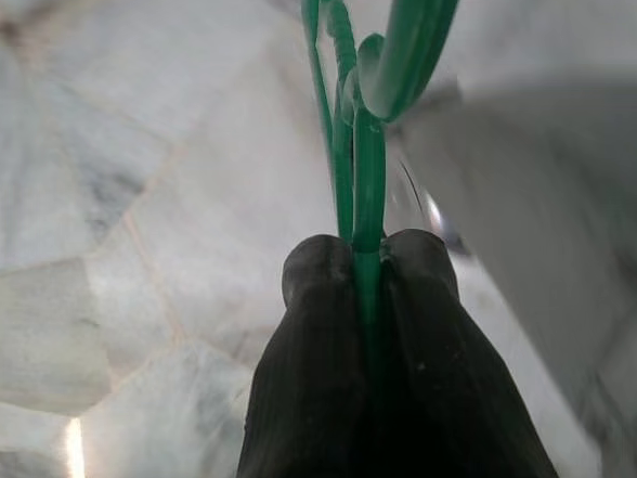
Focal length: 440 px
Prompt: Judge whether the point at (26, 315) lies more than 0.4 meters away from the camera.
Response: yes

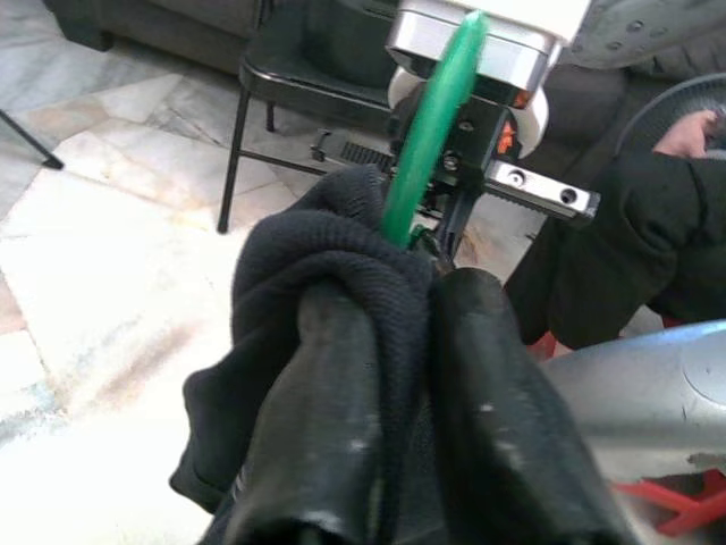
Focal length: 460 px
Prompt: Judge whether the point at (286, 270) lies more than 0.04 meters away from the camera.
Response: yes

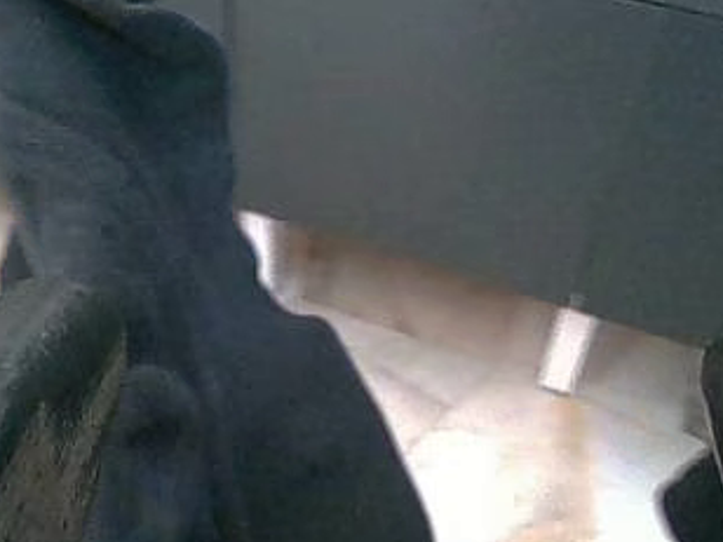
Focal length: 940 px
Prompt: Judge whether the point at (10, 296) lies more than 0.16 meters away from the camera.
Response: no

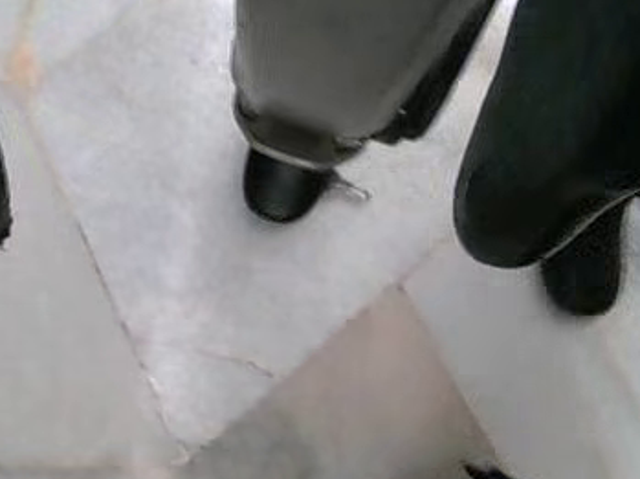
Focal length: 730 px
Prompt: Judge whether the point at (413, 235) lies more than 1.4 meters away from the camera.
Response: no

